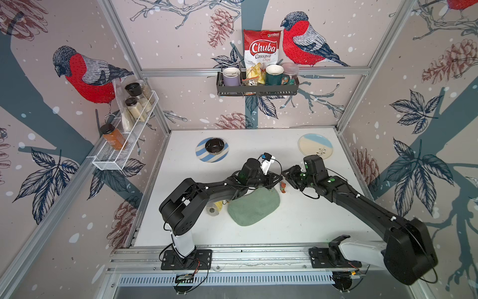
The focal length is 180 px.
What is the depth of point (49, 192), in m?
0.523
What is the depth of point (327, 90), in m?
1.098
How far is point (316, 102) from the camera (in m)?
1.162
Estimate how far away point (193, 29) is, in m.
0.826
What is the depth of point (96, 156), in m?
0.643
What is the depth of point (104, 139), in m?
0.679
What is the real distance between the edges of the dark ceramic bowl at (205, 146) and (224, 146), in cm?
11.6
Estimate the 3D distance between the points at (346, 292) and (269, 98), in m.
0.982
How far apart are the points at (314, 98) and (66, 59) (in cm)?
115.7
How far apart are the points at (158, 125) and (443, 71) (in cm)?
137.4
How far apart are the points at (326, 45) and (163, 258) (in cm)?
120.9
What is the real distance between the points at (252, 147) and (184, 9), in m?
0.757
